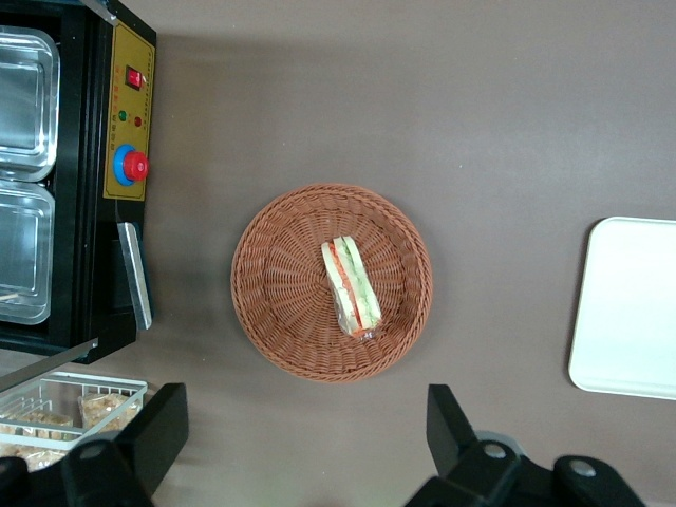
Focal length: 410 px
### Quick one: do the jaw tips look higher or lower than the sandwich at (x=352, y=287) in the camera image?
lower

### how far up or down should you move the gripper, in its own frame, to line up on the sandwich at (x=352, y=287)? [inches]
down 2in

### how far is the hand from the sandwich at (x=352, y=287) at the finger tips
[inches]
16in

